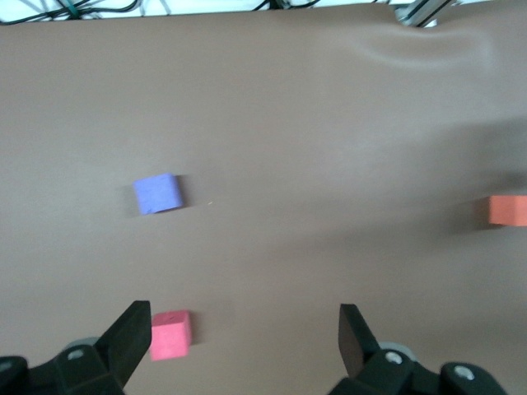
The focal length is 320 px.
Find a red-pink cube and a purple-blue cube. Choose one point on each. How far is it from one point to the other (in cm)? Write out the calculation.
Red-pink cube: at (170, 335), depth ≈ 54.8 cm
Purple-blue cube: at (157, 194), depth ≈ 54.0 cm
Gap across the image ≈ 24.4 cm
Depth gap = 54.8 − 54.0 = 0.8 cm
Distance = √(gap across the image² + depth gap²) = √(24.4² + 0.8²) = 24.4 cm
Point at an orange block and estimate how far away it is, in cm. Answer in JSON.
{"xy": [507, 211], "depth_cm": 63.4}
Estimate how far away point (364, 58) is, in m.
0.635
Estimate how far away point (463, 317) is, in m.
0.677
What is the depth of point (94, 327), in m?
0.583
